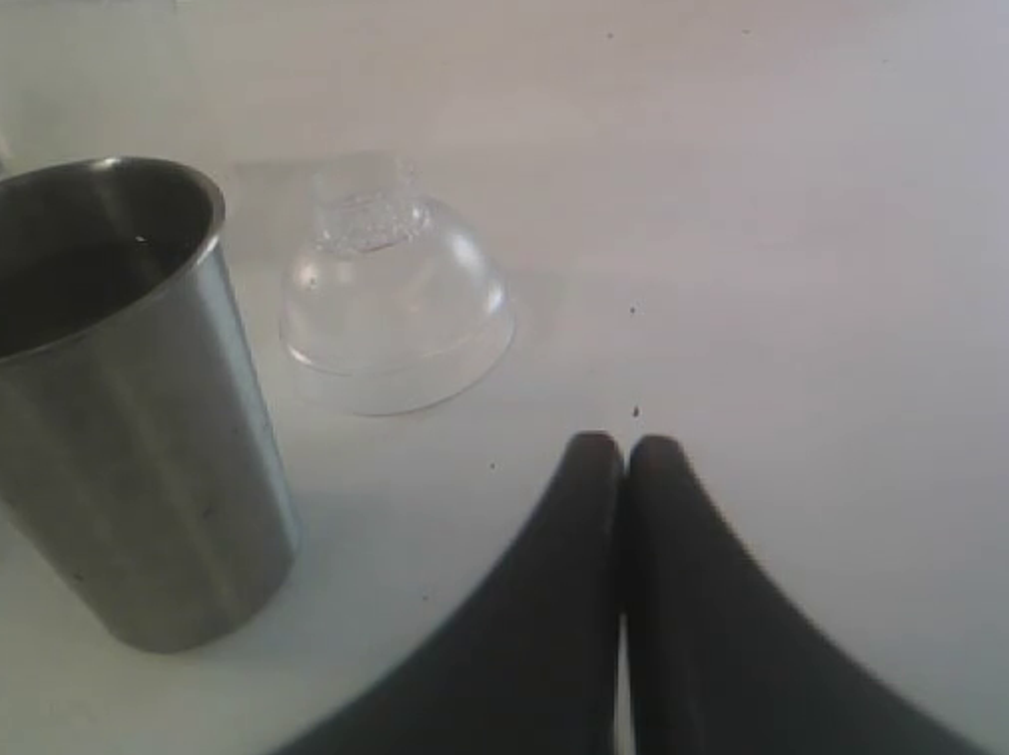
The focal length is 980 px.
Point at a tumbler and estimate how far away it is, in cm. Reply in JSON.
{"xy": [116, 397], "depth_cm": 22.9}
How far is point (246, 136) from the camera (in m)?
0.575
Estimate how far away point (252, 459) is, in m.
0.281
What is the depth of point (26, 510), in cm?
25.0
